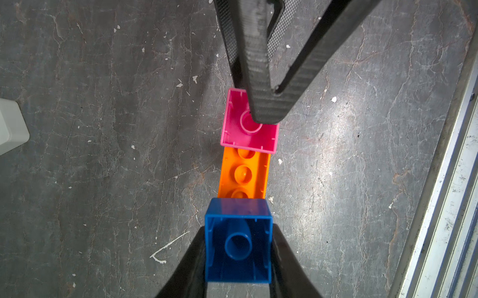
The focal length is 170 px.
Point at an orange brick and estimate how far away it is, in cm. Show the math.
Position in the image: (244, 170)
Endpoints: (221, 172), (267, 178)
Apparent size = sqrt((267 - 221)**2 + (178 - 172)**2) = 46 px
Physical size ~ 3.1 cm
Distance = focal length * physical size / apparent size = 170 * 3.1 / 46 = 11.5 cm
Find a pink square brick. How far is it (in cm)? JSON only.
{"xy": [246, 134], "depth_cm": 9.9}
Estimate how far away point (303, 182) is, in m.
0.24
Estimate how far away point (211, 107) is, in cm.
24.6
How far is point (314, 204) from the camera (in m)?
0.24
